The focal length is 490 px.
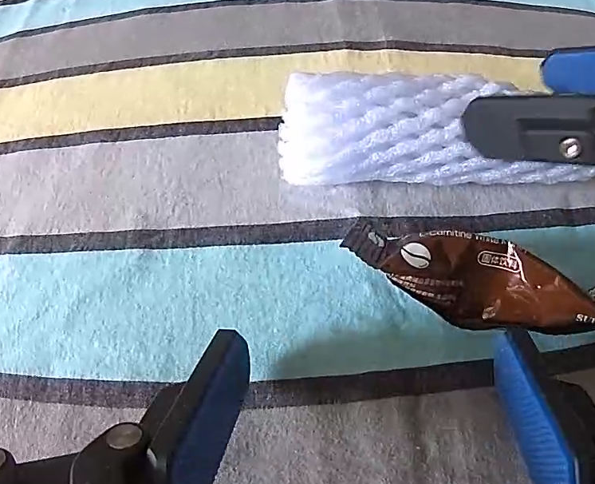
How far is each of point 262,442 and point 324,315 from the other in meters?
0.041

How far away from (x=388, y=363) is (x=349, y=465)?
3.0 centimetres

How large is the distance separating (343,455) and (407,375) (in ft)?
0.093

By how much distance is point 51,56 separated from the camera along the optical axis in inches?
9.03

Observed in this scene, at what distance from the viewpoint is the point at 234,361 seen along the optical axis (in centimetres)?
11.1

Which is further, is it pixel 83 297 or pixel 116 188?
pixel 116 188

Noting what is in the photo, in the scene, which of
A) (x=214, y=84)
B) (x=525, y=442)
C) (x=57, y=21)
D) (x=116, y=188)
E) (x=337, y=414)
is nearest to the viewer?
(x=525, y=442)

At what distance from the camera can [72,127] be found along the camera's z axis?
193 millimetres

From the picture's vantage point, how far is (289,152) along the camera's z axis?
0.511 ft

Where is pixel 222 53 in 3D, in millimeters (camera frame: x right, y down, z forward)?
(-37, -87, 217)

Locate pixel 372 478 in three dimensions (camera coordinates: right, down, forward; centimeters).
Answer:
(1.7, 6.0, 11.3)

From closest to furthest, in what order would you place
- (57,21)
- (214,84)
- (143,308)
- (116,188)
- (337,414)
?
(337,414)
(143,308)
(116,188)
(214,84)
(57,21)

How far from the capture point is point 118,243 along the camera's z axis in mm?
158

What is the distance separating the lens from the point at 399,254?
130mm

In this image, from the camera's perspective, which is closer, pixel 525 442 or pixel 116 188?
pixel 525 442

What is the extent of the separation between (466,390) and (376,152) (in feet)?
0.245

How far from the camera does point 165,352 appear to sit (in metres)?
0.136

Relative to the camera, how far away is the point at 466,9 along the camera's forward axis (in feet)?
0.775

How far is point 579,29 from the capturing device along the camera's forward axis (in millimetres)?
227

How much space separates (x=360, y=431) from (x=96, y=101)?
0.174m

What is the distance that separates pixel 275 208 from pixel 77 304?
7.3cm

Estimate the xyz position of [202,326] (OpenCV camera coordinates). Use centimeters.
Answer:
(-2.8, 2.4, 14.0)

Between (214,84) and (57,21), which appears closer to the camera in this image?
(214,84)
